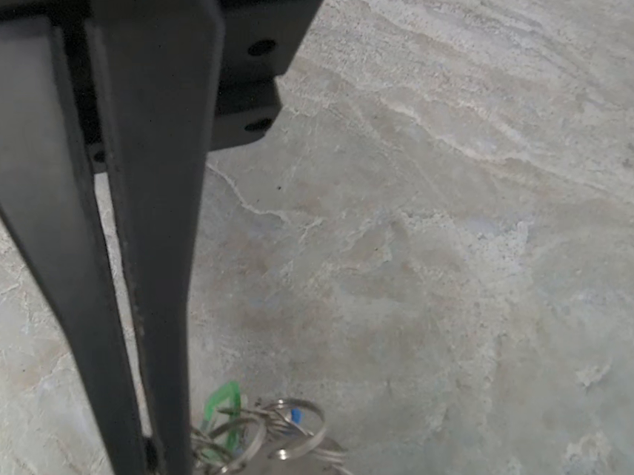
The camera sees the surface at (147, 69) at a depth of 7.5 cm.
The surface at (507, 384) and the surface at (95, 252) are 26.0 cm apart.
The range from the camera to the surface at (95, 252) is 7.3 cm.
